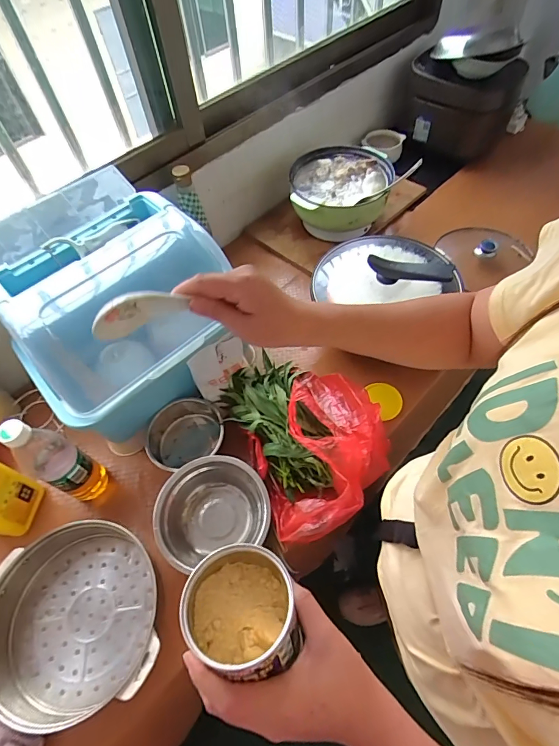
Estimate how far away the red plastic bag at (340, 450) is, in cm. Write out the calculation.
Edge pixels: (309, 372), (309, 543)
Real size: about 27.1 cm
Apparent size = 543 - 372 = 171 px
Focal length: about 400 px
Distance = focal length * real size / apparent size = 400 * 27.1 / 171 = 63.4 cm
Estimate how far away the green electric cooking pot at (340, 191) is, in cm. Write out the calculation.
Edge pixels: (288, 177), (396, 177)
Real size: about 25.8 cm
Apparent size = 396 - 288 = 108 px
Distance = focal length * real size / apparent size = 400 * 25.8 / 108 = 95.6 cm
